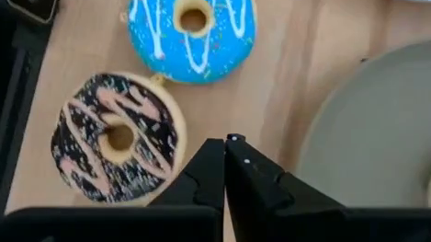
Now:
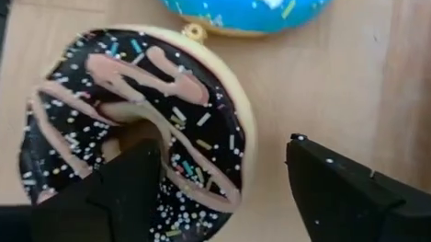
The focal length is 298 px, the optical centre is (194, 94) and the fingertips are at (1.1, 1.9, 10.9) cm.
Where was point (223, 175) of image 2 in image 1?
[163, 157]
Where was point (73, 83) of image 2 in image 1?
[87, 101]
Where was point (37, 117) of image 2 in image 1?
[65, 117]
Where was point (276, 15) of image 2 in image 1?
[200, 76]
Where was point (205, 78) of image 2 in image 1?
[158, 105]
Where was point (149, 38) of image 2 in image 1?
[131, 81]
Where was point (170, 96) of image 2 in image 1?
[139, 113]
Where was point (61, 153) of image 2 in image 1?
[76, 138]
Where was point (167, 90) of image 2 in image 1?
[138, 110]
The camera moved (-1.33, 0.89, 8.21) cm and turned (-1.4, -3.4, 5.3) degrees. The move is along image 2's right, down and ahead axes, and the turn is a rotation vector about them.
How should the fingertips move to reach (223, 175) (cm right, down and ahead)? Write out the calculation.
In image 1: (163, 157)
Lens distortion: small
Corrected for the turn = (163, 157) rotated by (1.4, 3.4, -5.3) degrees = (186, 151)
Shift in x = 186 - 223 = -37 px
Pixels from centre = 186 - 194 = -8 px
Depth = (focal length · move right - pixels from centre · move ahead) / shift = (298 · (-1.33) - (-8) · 8.21) / (-37) = (-396.34 - (-65.68)) / (-37) = -330.66 / (-37) = 8.9 cm
Right of the camera = (x - centre x) · depth / focal length = (223 - 194) · 8.9 / 298 = 0.9 cm
Down from the camera = (y - centre y) · depth / focal length = (175 - 94) · 8.9 / 298 = 2.4 cm
Offset = (right, down, depth) - fingertips = (0.9, 2.4, 8.9) - (1.1, 1.9, 10.9) = (-0.2, 0.5, -2.0) cm
Between the fingers? yes
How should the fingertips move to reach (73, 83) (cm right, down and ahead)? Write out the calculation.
In image 1: (87, 101)
Lens distortion: small
Corrected for the turn = (87, 101) rotated by (1.4, 3.4, -5.3) degrees = (107, 103)
Shift in x = 107 - 73 = 34 px
Pixels from centre = 107 - 194 = -87 px
Depth = (focal length · move right - pixels from centre · move ahead) / shift = (298 · (-1.33) - (-87) · 8.21) / 34 = (-396.34 - (-714.27)) / 34 = 317.93 / 34 = 9.4 cm
Right of the camera = (x - centre x) · depth / focal length = (73 - 194) · 9.4 / 298 = -3.8 cm
Down from the camera = (y - centre y) · depth / focal length = (83 - 94) · 9.4 / 298 = -0.3 cm
Offset = (right, down, depth) - fingertips = (-3.8, -0.3, 9.4) - (1.1, 1.9, 10.9) = (-4.9, -2.2, -1.5) cm
Between the fingers? no
